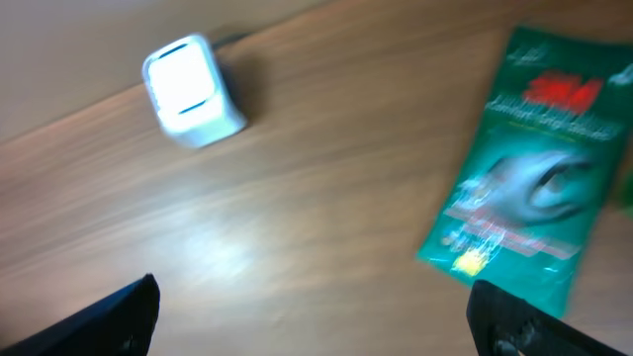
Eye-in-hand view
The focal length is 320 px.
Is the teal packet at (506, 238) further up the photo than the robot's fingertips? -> yes
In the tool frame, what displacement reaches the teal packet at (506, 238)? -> 19.4 centimetres right, 11.9 centimetres down and 19.7 centimetres forward
